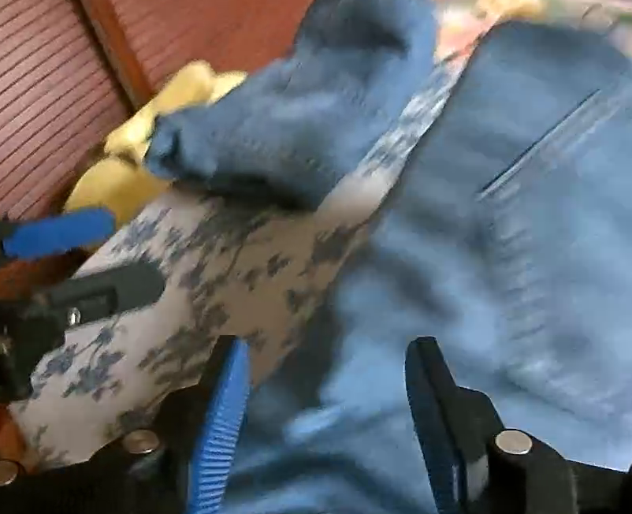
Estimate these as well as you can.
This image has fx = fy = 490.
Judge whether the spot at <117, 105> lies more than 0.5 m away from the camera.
Yes.
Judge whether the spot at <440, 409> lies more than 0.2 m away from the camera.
No.
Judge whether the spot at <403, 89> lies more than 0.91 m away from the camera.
No.
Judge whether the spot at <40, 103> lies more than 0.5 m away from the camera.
Yes.
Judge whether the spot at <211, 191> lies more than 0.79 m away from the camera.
No.
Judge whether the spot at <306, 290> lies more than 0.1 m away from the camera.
Yes.
